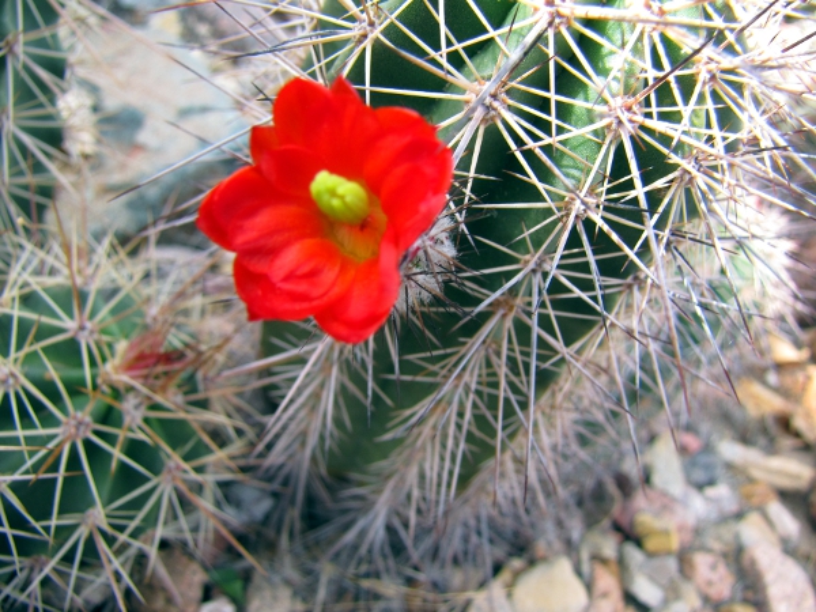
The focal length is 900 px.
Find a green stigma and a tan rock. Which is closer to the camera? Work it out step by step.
Green stigma: pixel (339, 197), depth ~ 14.6 cm
Tan rock: pixel (769, 467), depth ~ 31.8 cm
Depths: 14.6 < 31.8
Closer: green stigma
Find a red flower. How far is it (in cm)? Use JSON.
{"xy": [328, 208], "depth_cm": 14.7}
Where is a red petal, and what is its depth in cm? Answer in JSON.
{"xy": [256, 214], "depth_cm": 15.1}
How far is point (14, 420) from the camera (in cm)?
20.8
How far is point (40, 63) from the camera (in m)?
0.267
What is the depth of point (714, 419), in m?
0.339
